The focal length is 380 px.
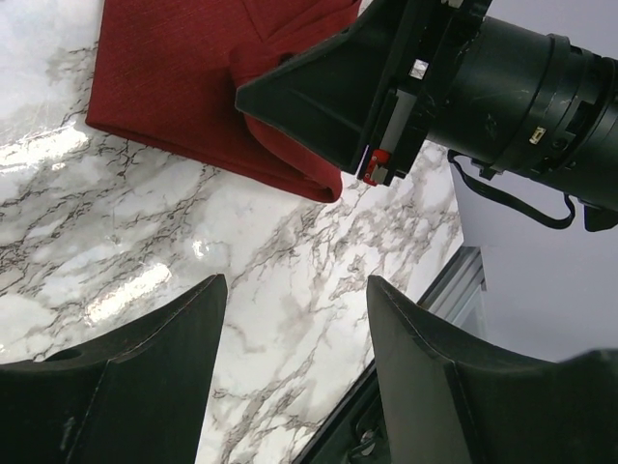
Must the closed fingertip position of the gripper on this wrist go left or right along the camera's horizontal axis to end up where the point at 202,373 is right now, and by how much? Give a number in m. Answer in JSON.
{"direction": "left", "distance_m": 0.028}

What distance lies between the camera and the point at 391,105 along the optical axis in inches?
6.36

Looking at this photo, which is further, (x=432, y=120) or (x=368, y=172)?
(x=368, y=172)

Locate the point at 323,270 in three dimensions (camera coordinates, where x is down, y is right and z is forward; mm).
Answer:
(35, 12, 395)

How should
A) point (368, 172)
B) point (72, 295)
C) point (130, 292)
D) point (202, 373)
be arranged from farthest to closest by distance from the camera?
1. point (130, 292)
2. point (72, 295)
3. point (368, 172)
4. point (202, 373)

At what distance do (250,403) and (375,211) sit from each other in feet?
0.833

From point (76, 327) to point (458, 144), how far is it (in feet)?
0.793

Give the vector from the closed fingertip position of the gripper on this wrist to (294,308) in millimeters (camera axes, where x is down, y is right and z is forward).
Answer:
(51, -10, 219)

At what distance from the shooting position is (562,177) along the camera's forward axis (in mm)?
162

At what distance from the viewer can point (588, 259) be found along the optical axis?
570mm

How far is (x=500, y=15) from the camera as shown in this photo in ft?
1.601

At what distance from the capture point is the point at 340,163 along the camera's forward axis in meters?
0.193

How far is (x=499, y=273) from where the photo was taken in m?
0.675

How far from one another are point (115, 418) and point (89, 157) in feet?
0.700

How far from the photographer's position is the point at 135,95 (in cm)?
24.0

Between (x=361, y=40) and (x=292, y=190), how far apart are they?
198 millimetres

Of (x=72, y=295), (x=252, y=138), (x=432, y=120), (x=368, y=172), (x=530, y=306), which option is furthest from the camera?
(x=530, y=306)

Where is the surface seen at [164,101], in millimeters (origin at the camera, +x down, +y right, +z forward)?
(-92, -100, 254)

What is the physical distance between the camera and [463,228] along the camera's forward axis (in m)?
0.657

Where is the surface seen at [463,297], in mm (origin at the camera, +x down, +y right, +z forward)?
(105, 265, 656)

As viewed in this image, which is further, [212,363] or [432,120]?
[432,120]

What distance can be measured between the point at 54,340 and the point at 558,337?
0.739 metres

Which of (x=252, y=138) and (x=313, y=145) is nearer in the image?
(x=313, y=145)

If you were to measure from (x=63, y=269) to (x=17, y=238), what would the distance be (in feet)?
0.095

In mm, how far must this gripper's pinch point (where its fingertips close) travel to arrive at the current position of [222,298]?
28

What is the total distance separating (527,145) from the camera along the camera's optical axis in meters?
0.157

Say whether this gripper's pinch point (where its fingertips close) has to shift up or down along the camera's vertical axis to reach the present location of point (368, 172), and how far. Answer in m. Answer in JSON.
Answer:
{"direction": "up", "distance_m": 0.050}
